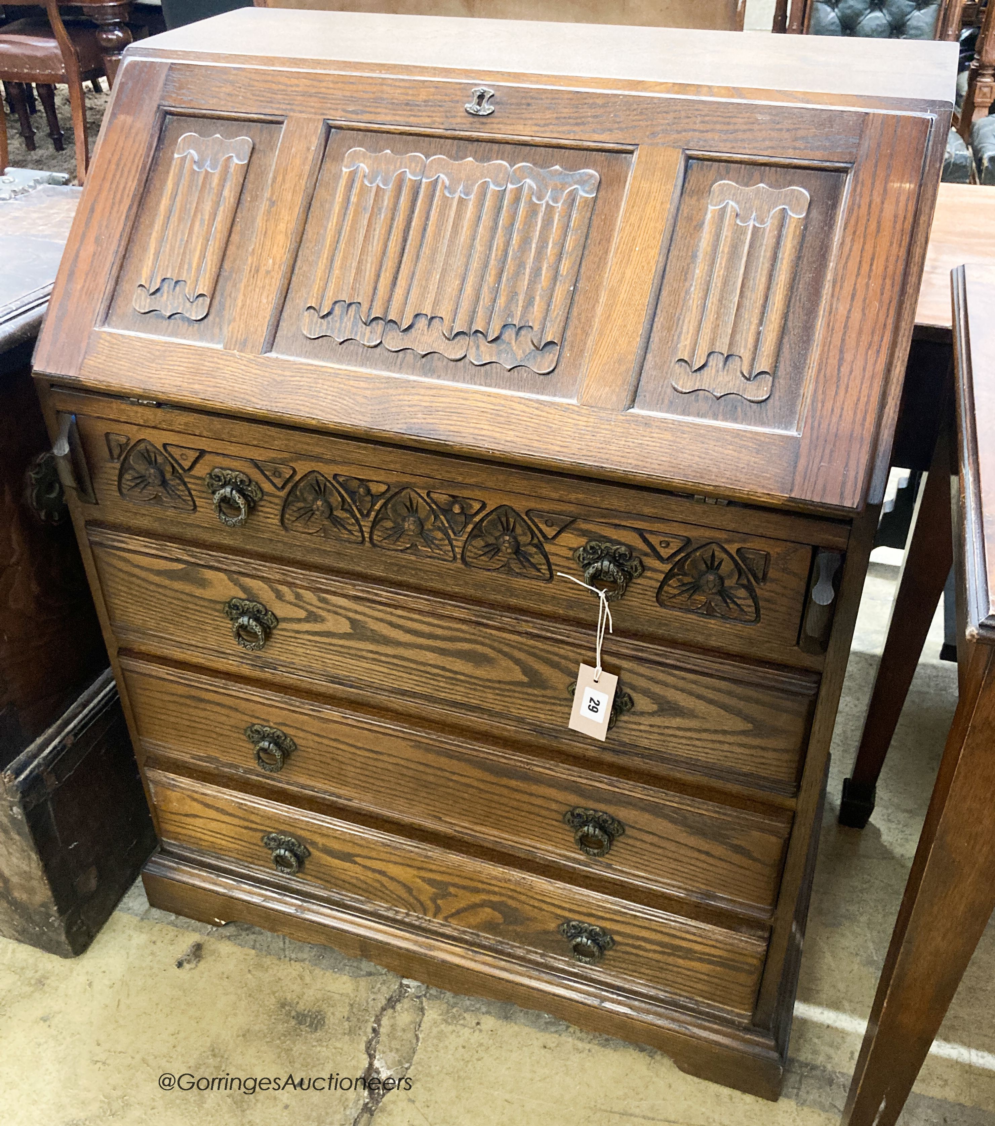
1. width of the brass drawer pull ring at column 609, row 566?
6 cm
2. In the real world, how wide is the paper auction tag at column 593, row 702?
4 cm
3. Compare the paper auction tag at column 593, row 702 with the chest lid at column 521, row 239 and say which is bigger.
the chest lid
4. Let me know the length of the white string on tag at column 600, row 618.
9 cm
